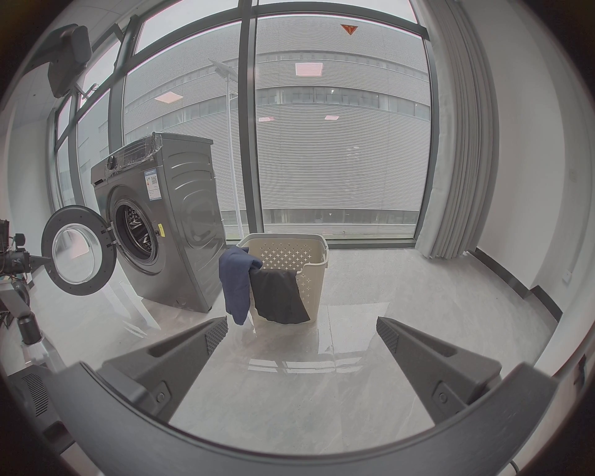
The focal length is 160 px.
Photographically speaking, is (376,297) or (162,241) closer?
(162,241)

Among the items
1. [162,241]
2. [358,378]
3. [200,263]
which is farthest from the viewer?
[200,263]

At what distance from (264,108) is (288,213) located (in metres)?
0.819

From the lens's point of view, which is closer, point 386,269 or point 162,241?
point 162,241

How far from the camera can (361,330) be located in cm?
63.7

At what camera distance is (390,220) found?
1.304 meters

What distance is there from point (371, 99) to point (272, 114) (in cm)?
73.1

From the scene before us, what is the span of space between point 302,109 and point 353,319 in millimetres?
1342

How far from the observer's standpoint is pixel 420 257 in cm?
115.3

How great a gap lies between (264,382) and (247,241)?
0.589m

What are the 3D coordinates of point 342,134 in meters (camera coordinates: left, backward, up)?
(-0.324, -1.020, 0.749)

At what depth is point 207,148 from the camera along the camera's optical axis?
68.0cm

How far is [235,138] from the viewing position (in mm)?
1025

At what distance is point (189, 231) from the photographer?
60.2 centimetres

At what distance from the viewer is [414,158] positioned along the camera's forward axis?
41.68 inches

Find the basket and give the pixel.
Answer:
[312, 262]

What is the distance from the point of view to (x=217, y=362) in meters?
0.500

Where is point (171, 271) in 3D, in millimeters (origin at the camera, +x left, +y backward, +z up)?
(560, -593, -150)
